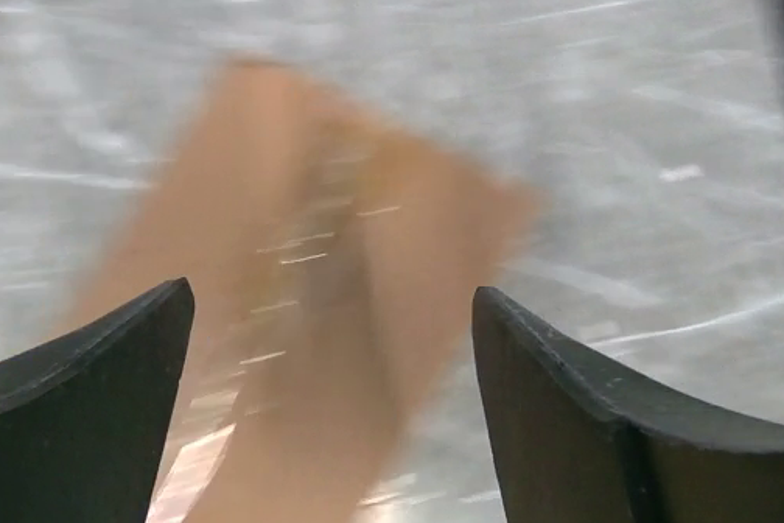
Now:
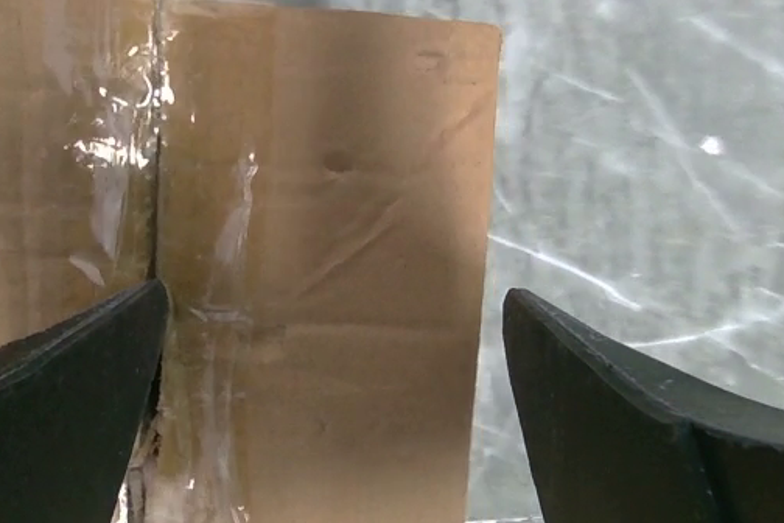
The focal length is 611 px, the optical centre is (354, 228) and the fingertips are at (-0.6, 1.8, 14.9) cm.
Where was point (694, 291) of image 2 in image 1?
[705, 284]
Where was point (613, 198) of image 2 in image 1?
[616, 220]
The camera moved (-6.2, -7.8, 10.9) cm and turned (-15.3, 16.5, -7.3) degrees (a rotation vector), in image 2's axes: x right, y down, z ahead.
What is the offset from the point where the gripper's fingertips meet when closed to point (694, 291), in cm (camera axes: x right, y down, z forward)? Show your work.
Same point in image 1: (705, 284)
Lens distortion: small
Corrected for the turn = (705, 284) rotated by (15.3, -16.5, 7.3) degrees = (501, 151)
Shift in x = 501 - 694 = -193 px
Pixels from centre = 501 - 354 = 147 px
Depth = (focal length · move right - pixels from centre · move ahead) / shift = (611 · (-6.2) - 147 · 10.9) / (-193) = (-3788.2 - 1602.3) / (-193) = -5390.5 / (-193) = 27.9 cm
Right of the camera ≈ 15.7 cm
Down from the camera ≈ 2.9 cm
Offset = (right, down, depth) - fingertips = (15.7, 2.9, 27.9) - (-0.6, 1.8, 14.9) = (16.3, 1.1, 13.0) cm
Would closing now pinch that exact spot? no
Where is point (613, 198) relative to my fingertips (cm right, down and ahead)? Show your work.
Same point in image 1: (616, 220)
Lens distortion: small
Corrected for the turn = (616, 220) rotated by (15.3, -16.5, 7.3) degrees = (440, 80)
Shift in x = 440 - 613 = -173 px
Pixels from centre = 440 - 354 = 86 px
Depth = (focal length · move right - pixels from centre · move ahead) / shift = (611 · (-6.2) - 86 · 10.9) / (-173) = (-3788.2 - 937.4) / (-173) = -4725.6 / (-173) = 27.3 cm
Right of the camera = (x - centre x) · depth / focal length = (613 - 354) · 27.3 / 611 = 11.6 cm
Down from the camera = (y - centre y) · depth / focal length = (198 - 228) · 27.3 / 611 = -1.3 cm
Offset = (right, down, depth) - fingertips = (11.6, -1.3, 27.3) - (-0.6, 1.8, 14.9) = (12.2, -3.1, 12.4) cm
Would closing now pinch that exact spot? no
